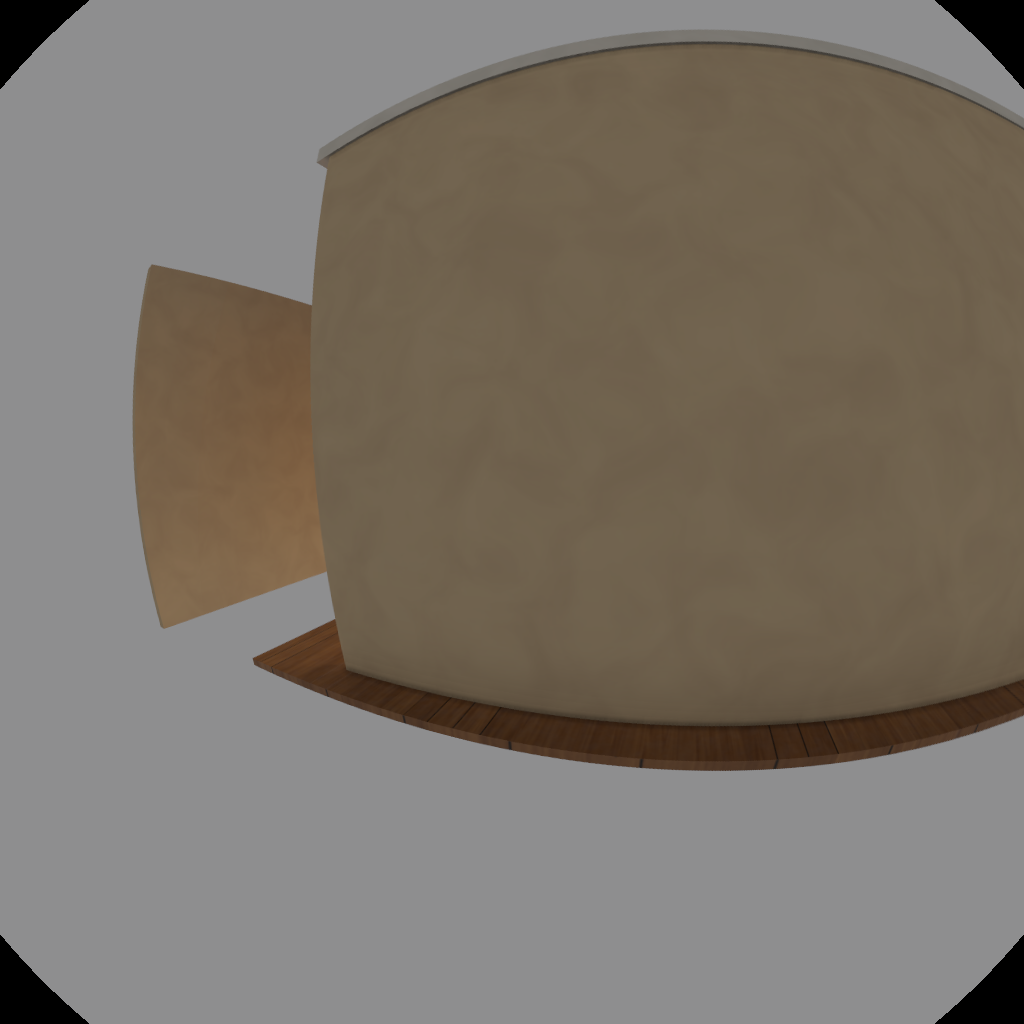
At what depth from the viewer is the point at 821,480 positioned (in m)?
1.07

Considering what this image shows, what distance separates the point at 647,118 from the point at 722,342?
1101 mm

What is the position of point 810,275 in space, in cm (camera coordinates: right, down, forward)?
(105.5, -83.6, 95.9)

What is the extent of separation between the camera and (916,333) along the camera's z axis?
0.81 metres

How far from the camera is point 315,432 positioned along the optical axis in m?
1.85

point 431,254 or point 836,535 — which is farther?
point 431,254

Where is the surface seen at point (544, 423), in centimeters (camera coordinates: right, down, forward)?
(11.7, -31.8, 141.3)

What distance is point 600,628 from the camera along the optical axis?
4.724 ft

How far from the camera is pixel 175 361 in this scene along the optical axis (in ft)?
8.08

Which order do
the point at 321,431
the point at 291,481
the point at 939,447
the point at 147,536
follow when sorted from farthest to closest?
the point at 291,481, the point at 147,536, the point at 321,431, the point at 939,447

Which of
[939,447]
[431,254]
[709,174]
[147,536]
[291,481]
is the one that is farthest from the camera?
[291,481]

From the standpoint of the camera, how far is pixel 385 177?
150.9 cm

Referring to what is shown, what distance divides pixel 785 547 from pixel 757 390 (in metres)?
0.54

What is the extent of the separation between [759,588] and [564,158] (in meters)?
1.86

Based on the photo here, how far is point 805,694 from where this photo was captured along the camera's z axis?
1.16 m

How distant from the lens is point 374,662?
1.92m

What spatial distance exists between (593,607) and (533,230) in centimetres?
148.7

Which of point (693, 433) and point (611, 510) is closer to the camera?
point (693, 433)

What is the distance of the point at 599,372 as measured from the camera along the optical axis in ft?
4.31

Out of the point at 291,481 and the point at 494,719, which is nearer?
the point at 494,719

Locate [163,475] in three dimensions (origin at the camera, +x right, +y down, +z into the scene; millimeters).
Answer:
(-2940, -308, 2465)

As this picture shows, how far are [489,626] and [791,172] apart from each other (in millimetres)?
2275

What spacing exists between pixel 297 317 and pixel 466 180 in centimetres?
336.3
